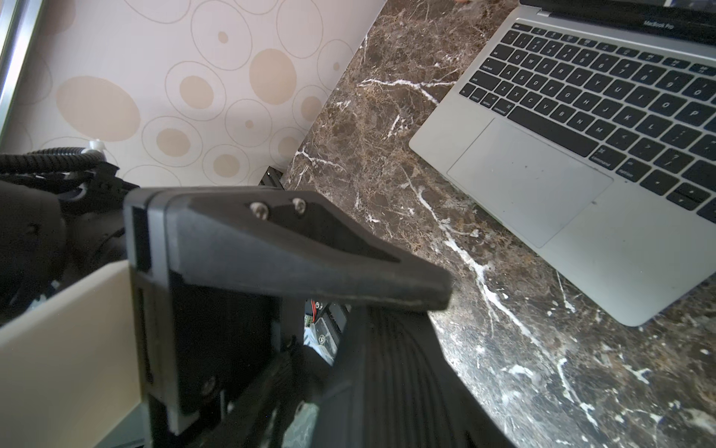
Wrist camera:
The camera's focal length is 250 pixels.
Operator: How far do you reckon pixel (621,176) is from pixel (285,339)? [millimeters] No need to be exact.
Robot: 306 mm
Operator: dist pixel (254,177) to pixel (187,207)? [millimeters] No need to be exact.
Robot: 634 mm
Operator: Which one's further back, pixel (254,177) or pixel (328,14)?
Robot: pixel (254,177)
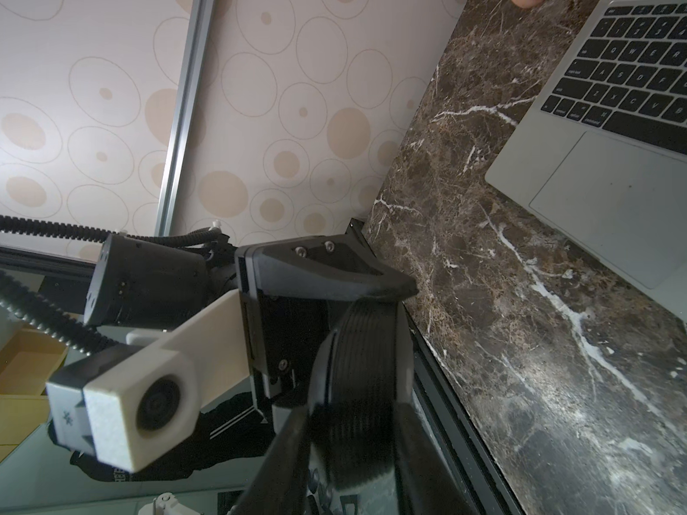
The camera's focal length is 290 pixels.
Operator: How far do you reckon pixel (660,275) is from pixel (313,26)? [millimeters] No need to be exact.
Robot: 617 mm
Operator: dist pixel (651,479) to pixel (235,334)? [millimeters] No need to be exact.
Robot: 308 mm
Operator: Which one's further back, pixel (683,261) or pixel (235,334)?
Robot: pixel (683,261)
